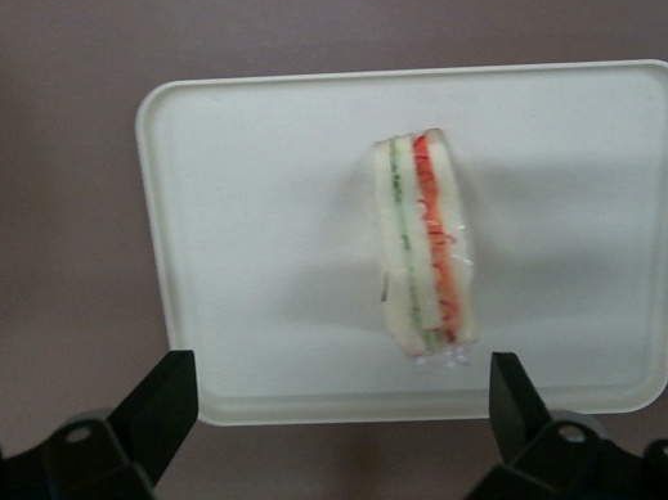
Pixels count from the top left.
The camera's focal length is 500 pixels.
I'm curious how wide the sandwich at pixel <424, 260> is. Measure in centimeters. 5.5 cm
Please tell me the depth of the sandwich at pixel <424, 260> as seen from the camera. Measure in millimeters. 303 mm
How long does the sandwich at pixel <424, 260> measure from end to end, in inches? 5.6 in
